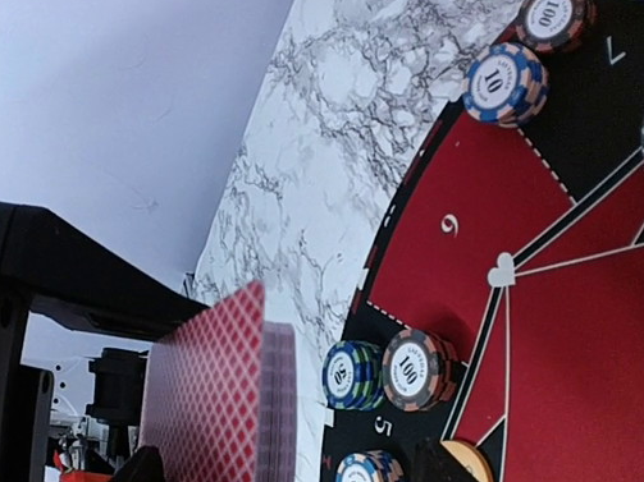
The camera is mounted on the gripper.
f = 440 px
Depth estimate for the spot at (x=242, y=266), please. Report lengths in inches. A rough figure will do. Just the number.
18
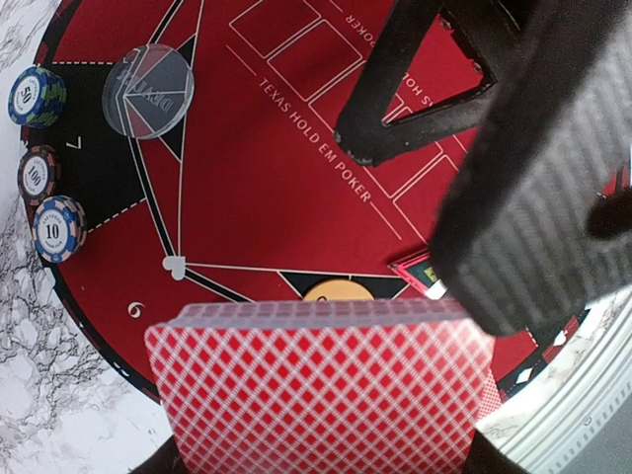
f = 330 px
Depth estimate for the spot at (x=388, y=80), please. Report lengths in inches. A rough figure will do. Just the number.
4
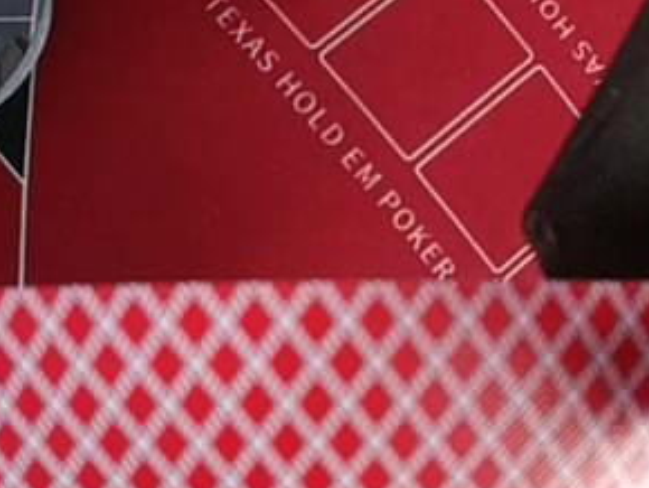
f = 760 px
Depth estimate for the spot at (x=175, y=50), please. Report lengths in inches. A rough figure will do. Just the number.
7
